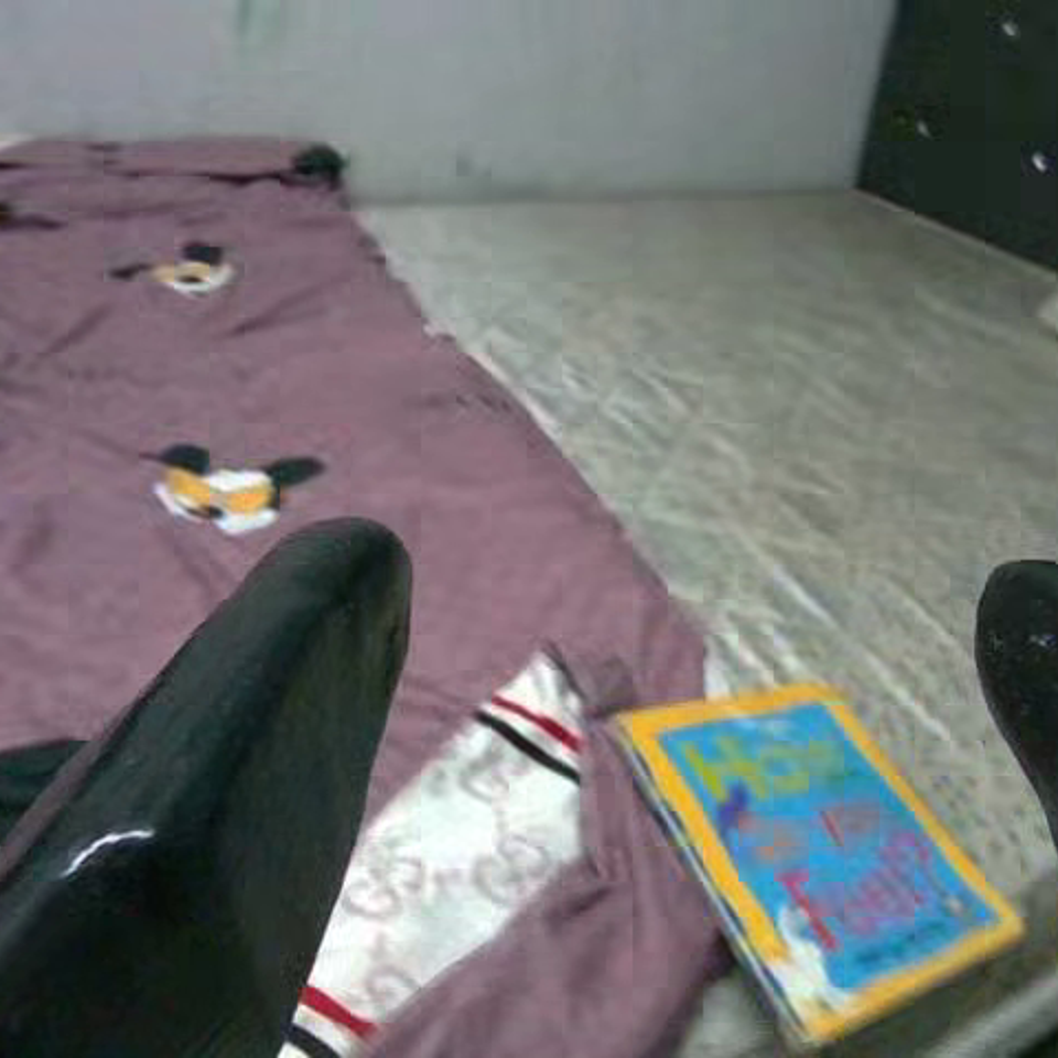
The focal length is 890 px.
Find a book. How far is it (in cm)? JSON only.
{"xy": [818, 849], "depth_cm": 46.0}
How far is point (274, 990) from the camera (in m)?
0.072
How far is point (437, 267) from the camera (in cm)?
119.7
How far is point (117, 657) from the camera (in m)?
0.527
